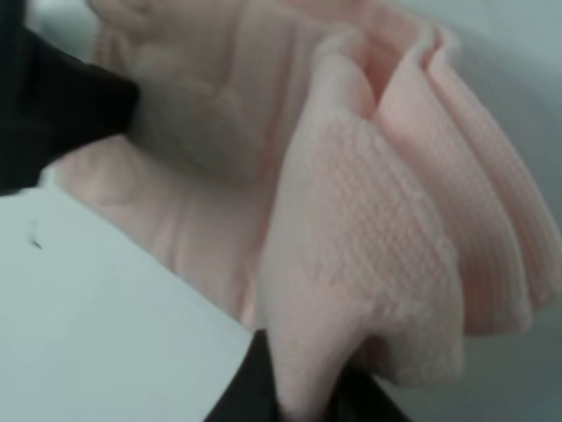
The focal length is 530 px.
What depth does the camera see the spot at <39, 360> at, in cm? About 29.1 centimeters
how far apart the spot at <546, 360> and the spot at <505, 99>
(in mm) About 78 millimeters
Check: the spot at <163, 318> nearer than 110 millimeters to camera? No
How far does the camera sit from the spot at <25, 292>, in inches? About 11.3 inches
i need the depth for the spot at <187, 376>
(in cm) About 23.6 centimeters
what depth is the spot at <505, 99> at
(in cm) About 15.8 centimeters
